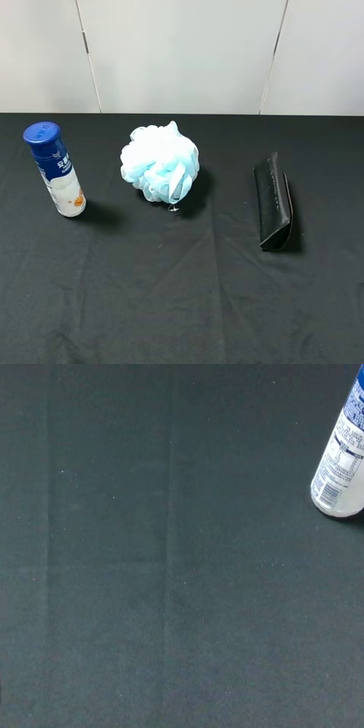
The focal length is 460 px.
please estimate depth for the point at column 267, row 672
35.3 cm
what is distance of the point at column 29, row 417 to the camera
48.3 cm
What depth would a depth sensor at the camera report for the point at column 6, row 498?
43.1 cm
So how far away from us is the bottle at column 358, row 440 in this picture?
34.3 cm
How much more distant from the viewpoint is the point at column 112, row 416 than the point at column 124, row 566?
8.8 cm
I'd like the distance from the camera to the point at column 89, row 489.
43.7 cm
